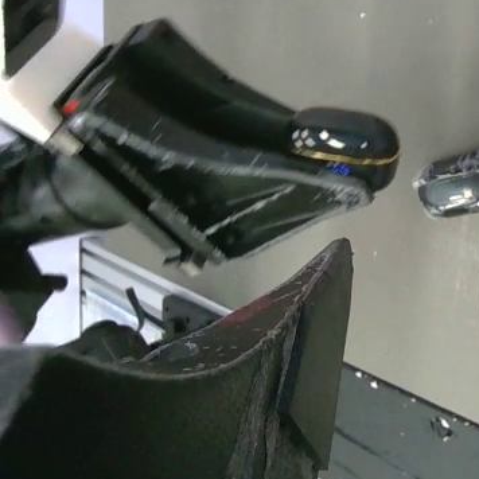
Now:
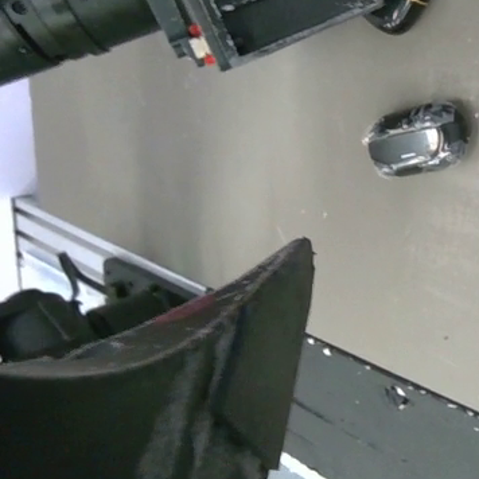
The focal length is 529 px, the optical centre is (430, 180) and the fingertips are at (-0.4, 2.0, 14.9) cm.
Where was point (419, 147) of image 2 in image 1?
[465, 190]
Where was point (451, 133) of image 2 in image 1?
out of view
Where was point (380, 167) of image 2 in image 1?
[428, 209]
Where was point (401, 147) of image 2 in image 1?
[449, 190]
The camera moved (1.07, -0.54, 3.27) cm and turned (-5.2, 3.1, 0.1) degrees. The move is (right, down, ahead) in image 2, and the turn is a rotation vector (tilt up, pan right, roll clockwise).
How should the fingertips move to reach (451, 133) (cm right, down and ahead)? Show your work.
Same point in image 1: out of view, so can't triangulate
Estimated depth ~ 29.9 cm
Right of the camera = (x - centre x) * depth / focal length = (451 - 430) * 29.9 / 529 = 1.2 cm
Down from the camera = (y - centre y) * depth / focal length = (133 - 180) * 29.9 / 529 = -2.7 cm
Offset = (right, down, depth) - fingertips = (1.2, -2.7, 29.9) - (-0.4, 2.0, 14.9) = (1.6, -4.7, 15.0) cm
Between the fingers? no
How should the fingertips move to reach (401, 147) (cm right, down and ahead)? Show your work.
Same point in image 1: (449, 190)
Lens distortion: small
Corrected for the turn = (449, 190) rotated by (5.2, -3.1, -0.1) degrees = (420, 142)
Parallax in x = 420 - 401 = 19 px
Pixels from centre = 420 - 430 = -10 px
Depth = (focal length * move right - pixels from centre * move ahead) / parallax = (529 * 1.07 - (-10) * 3.27) / 19 = (566.03 - (-32.7)) / 19 = 598.73 / 19 = 31.5 cm
Right of the camera = (x - centre x) * depth / focal length = (401 - 430) * 31.5 / 529 = -1.7 cm
Down from the camera = (y - centre y) * depth / focal length = (147 - 180) * 31.5 / 529 = -2.0 cm
Offset = (right, down, depth) - fingertips = (-1.7, -2.0, 31.5) - (-0.4, 2.0, 14.9) = (-1.3, -4.0, 16.6) cm
Between the fingers? no
